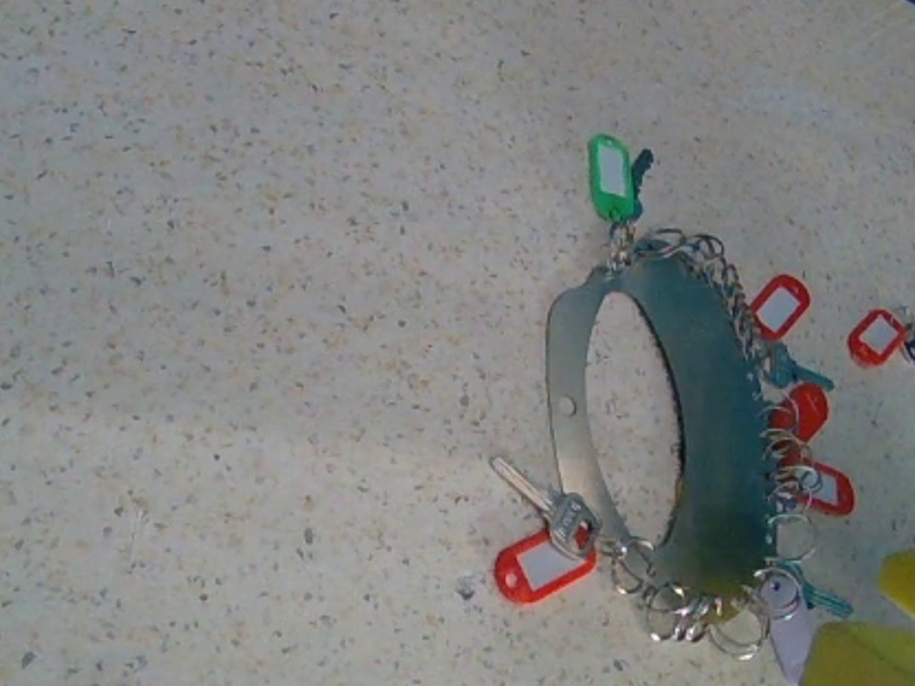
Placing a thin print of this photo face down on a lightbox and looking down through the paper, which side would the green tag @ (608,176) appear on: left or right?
left
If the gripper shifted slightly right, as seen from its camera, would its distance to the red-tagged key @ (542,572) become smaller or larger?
smaller
